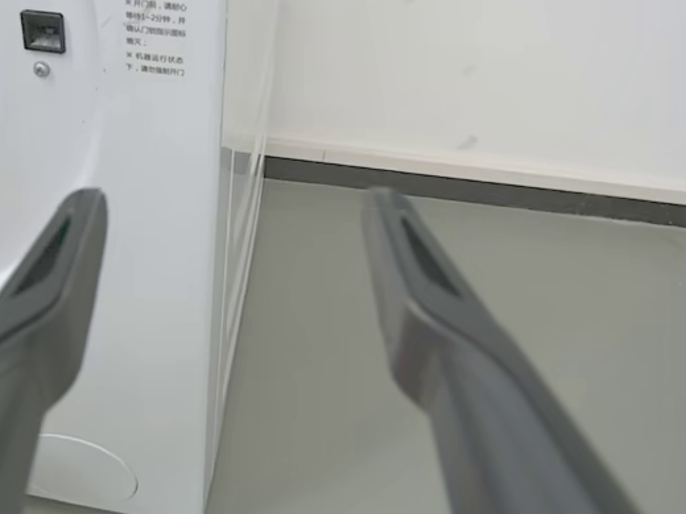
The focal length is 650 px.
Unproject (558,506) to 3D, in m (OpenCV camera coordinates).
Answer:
(0.020, 0.024, 0.071)

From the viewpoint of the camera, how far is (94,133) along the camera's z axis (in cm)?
32.9

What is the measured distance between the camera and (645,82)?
3.090 feet

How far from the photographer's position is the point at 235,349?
79.0cm

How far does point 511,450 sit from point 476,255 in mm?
925

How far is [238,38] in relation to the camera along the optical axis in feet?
1.116

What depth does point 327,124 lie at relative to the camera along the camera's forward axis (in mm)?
996

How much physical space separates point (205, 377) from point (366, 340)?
0.395 m

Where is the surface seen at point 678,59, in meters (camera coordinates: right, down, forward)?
(0.442, -0.265, 0.923)

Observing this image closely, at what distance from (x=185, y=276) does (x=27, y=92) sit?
0.469 feet

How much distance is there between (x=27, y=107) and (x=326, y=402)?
507mm

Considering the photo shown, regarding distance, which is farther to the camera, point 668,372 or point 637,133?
point 637,133

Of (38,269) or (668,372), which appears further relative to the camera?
(668,372)

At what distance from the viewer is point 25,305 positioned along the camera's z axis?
8.2cm

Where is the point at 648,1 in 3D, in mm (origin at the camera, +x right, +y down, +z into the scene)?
(388, -329, 873)

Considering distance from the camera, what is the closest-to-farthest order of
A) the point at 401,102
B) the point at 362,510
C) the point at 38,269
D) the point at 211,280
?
1. the point at 38,269
2. the point at 211,280
3. the point at 362,510
4. the point at 401,102

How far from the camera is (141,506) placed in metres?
0.582

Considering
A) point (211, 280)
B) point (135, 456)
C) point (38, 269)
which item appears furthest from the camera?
point (135, 456)

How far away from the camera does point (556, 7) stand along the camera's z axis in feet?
2.875

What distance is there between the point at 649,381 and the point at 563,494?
0.856 metres

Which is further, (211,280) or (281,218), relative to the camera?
(281,218)

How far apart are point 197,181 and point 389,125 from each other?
682 mm

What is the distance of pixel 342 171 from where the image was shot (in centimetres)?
105.3
